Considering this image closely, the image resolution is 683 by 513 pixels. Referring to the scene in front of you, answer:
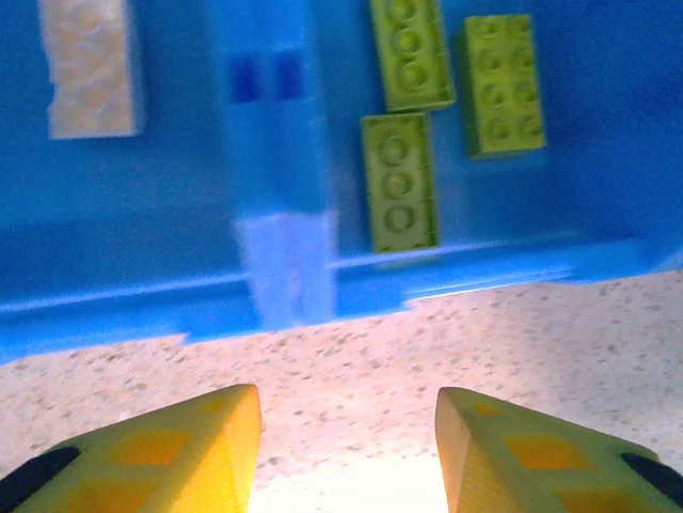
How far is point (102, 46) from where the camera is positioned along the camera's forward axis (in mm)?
169

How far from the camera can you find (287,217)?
93mm

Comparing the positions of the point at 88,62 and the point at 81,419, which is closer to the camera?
the point at 88,62

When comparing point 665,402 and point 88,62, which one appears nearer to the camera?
point 88,62

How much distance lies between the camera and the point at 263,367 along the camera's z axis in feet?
0.663

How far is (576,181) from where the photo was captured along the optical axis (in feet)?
0.627

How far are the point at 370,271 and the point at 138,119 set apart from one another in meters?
0.120

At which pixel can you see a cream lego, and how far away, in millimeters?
(91, 70), 168 millimeters

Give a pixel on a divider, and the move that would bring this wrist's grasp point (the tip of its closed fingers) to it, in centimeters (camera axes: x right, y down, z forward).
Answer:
[280,160], offset (-1.5, -5.5, -0.2)

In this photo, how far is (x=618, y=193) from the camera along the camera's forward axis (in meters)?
0.168

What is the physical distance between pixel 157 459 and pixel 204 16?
0.640ft

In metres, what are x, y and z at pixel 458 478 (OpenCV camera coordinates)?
(0.022, 0.041, 0.076)

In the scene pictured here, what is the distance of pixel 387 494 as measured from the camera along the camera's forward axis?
0.688 ft

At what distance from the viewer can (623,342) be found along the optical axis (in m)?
0.225

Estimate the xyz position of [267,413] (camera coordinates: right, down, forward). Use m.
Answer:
(-0.036, 0.077, 0.203)

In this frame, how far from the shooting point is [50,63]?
168 millimetres

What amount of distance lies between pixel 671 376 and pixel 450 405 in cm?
22.4
